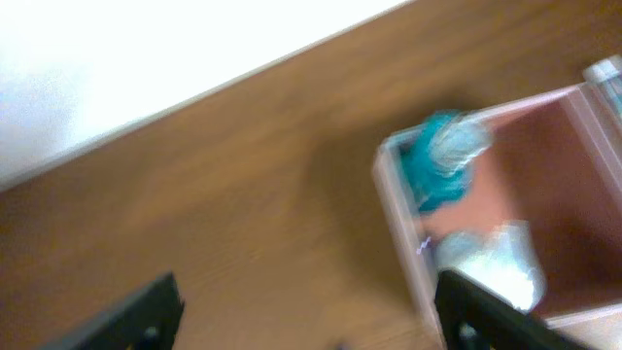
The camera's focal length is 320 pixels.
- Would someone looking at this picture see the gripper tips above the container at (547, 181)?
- No.
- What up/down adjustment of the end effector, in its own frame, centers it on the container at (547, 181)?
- Shift 9.7 cm down.
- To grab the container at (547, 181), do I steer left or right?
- The answer is right.
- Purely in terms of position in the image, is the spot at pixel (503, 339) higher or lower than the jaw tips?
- In the image, the spot at pixel (503, 339) appears lower than the jaw tips.
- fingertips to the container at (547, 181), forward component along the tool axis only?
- About 26.0 cm, forward only.
